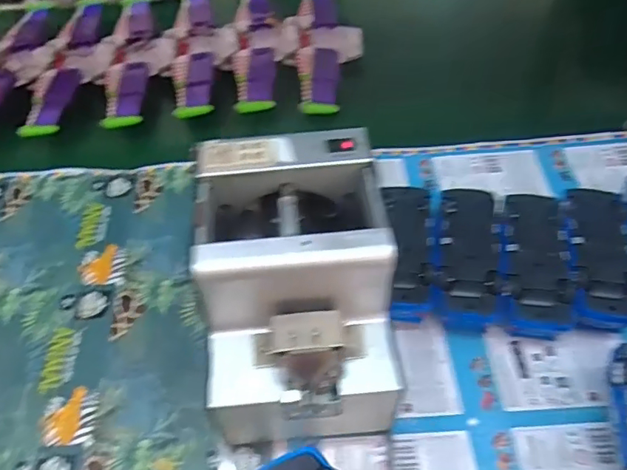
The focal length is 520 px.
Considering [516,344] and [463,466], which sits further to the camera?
[516,344]

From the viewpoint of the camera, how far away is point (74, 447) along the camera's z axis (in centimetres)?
38.1

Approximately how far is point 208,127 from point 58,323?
322 millimetres

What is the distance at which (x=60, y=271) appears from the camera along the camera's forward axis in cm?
47.8

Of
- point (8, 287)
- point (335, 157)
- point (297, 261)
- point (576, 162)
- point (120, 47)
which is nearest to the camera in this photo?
point (297, 261)

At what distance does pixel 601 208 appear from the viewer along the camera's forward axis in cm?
46.2

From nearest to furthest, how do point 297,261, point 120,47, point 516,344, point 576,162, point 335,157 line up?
point 297,261
point 335,157
point 516,344
point 576,162
point 120,47

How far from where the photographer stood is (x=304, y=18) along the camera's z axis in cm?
70.8

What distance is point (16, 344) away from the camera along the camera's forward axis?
43.3 cm

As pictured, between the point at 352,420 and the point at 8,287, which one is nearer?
the point at 352,420

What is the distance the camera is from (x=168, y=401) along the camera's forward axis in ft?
1.312

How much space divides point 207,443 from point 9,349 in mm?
195

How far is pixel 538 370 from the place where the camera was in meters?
0.415

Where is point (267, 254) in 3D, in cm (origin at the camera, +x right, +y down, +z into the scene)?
(-2.8, 1.2, 31.3)

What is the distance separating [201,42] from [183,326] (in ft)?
1.351

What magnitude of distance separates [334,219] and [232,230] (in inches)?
3.11

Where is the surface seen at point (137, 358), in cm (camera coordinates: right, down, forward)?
(-14.6, 10.2, 42.3)

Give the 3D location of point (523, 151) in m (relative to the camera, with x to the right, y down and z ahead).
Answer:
(0.224, -0.090, 0.566)

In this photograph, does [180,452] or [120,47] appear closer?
[180,452]

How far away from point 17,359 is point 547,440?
0.423 meters

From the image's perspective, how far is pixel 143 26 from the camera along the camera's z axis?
0.705 meters

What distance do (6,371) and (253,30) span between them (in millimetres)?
505

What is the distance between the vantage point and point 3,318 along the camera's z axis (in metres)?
0.449
